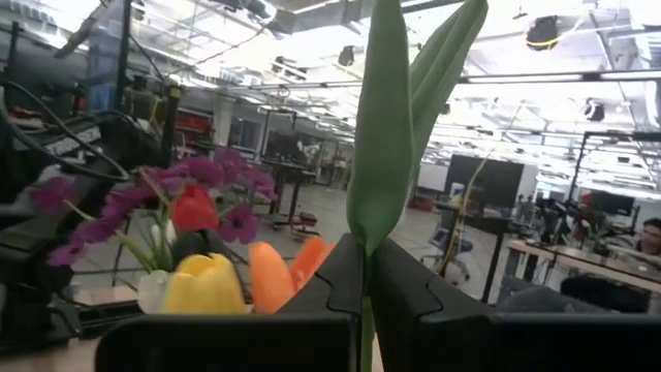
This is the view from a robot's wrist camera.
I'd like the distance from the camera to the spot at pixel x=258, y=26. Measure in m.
4.748 m or so.
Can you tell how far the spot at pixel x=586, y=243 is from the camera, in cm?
283.4 cm from the camera.
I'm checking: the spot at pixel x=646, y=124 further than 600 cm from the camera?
No.
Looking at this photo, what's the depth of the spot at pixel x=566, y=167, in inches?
167.3 in, roughly.
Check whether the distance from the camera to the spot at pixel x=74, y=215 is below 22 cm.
No.
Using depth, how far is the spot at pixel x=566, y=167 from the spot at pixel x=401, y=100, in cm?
Estimated: 511.5 cm.
